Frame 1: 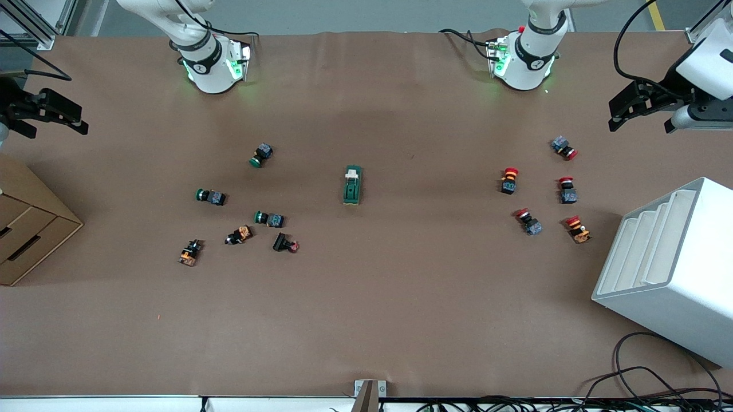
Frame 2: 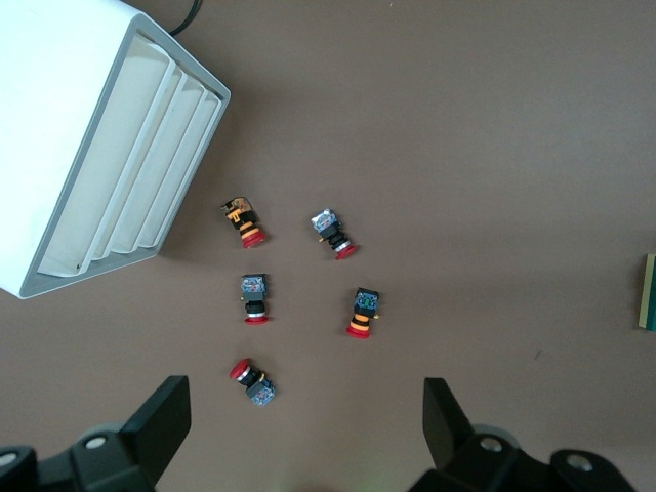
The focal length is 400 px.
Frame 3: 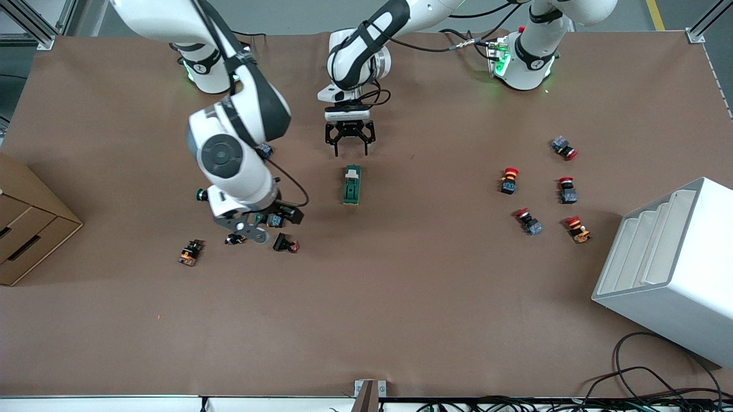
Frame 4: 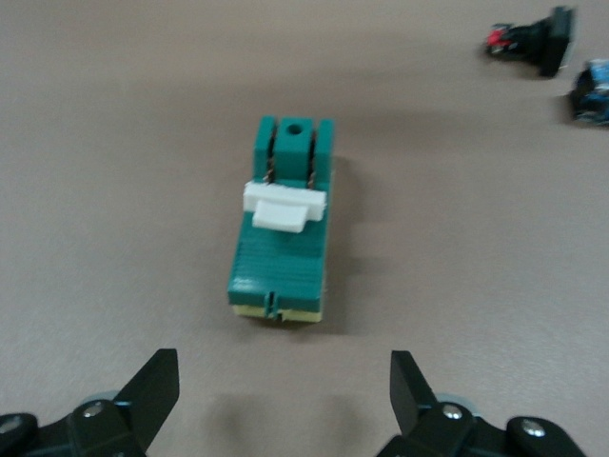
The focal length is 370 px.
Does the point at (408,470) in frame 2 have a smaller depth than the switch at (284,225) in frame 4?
No
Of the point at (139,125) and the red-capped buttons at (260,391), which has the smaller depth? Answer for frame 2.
The point at (139,125)
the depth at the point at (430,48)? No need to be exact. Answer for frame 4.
33 cm
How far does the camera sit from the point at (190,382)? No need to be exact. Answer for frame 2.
68 cm
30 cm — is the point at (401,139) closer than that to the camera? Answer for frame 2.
No
